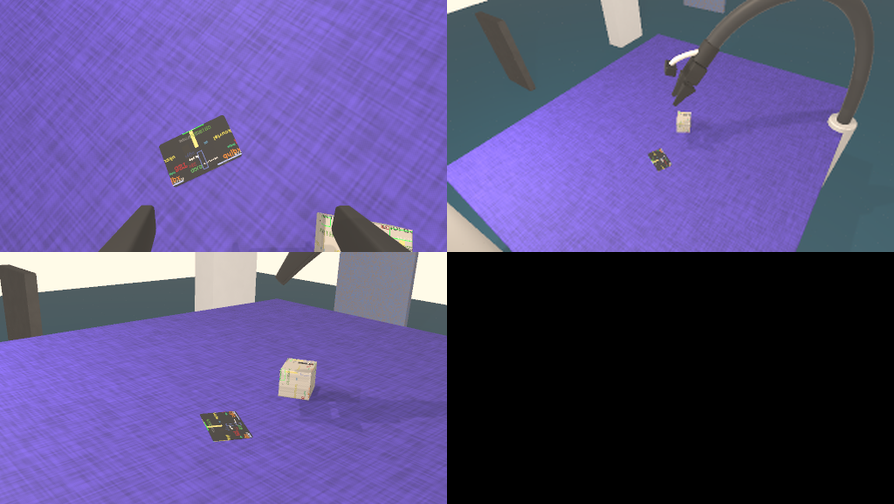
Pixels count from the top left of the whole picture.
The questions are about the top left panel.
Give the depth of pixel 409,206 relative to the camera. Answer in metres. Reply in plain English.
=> The camera is 0.245 meters from pixel 409,206.
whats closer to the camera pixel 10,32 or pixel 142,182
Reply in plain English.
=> The closer one is pixel 142,182.
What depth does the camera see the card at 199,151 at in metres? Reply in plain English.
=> Maybe 0.294 meters.
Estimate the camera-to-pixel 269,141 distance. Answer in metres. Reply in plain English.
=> The depth is 0.284 meters.
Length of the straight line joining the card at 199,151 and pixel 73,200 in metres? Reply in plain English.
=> I'd say 0.166 meters.
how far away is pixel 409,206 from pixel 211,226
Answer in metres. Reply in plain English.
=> The distance is about 0.193 meters.
